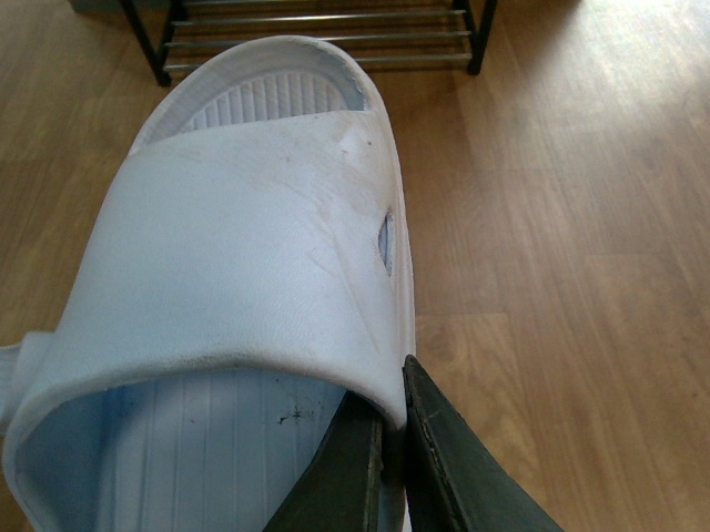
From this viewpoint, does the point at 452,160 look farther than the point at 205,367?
Yes

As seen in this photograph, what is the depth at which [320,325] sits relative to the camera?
72 mm

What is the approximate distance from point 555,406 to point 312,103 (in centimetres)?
44.8

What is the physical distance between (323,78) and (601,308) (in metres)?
0.513

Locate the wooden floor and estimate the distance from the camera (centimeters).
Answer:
(577, 222), 59.0 centimeters

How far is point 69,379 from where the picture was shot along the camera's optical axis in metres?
0.071

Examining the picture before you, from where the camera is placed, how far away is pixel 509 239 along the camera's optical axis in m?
0.576

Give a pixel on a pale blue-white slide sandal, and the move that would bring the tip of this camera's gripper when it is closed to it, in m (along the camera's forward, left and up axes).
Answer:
[245,255], offset (-0.023, 0.027, 0.025)

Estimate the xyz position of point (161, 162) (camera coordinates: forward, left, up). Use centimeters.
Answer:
(9.6, 4.3, 2.4)

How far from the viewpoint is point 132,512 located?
0.109 metres

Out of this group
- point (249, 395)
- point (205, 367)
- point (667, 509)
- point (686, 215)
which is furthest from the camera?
point (686, 215)

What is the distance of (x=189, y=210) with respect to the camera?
8.6 cm

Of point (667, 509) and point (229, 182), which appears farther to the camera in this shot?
point (667, 509)

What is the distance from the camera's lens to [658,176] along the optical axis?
2.055 ft

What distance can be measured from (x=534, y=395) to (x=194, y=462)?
437 millimetres

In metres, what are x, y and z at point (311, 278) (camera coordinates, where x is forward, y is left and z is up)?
(0.077, 0.008, -0.001)

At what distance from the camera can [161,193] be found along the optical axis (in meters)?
0.091

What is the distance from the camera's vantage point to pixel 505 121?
676 mm
